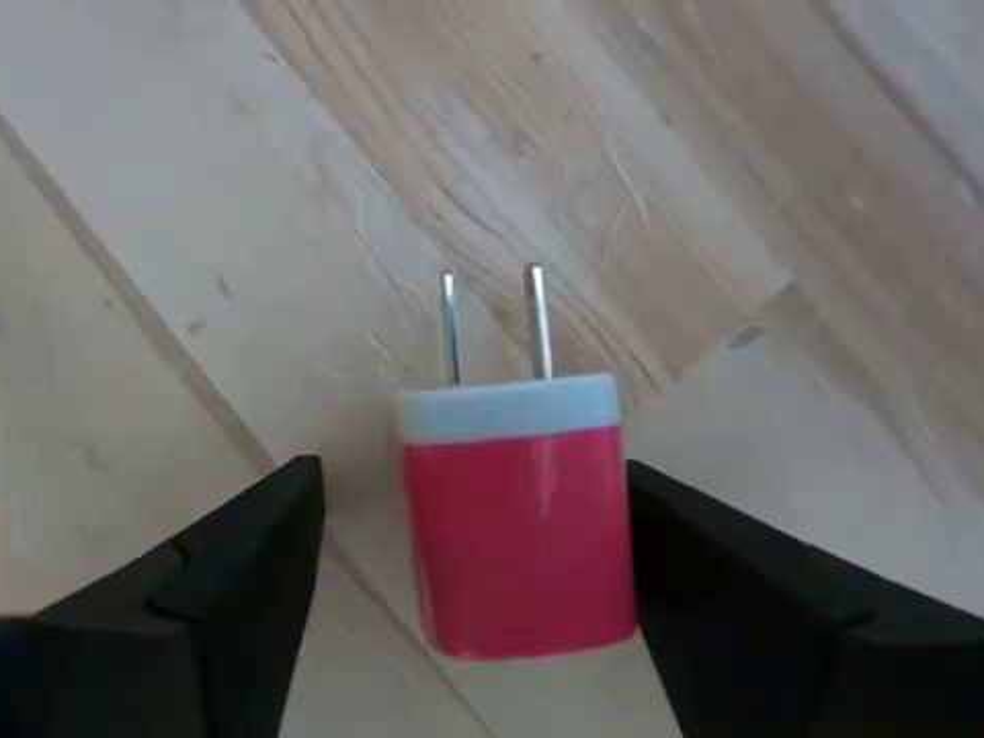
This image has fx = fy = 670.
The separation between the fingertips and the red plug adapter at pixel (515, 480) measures 3 cm.
